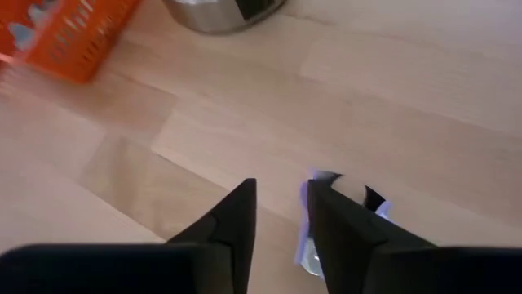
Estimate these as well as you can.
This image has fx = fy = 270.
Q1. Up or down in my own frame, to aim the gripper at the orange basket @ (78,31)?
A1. up

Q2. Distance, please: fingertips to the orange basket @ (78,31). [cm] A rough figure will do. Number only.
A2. 22

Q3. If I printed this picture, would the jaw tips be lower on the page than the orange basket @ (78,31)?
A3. yes

